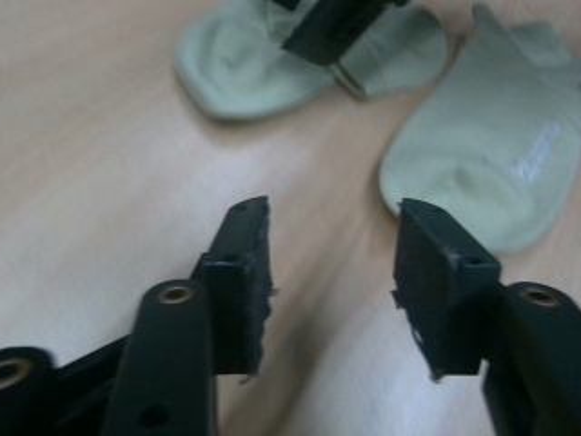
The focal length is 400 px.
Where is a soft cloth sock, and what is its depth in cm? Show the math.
Location: (483, 157)
Opposite edges: (429, 96), (575, 174)
Size in the image = √((575 − 429)² + (174 − 96)²) = 166 px
True size ≈ 7.8 cm
Depth = focal length × true size / size in the image = 400 × 7.8 / 166 = 18.8 cm
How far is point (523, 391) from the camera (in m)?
0.065
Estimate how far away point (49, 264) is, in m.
0.127
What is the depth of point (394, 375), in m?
0.128
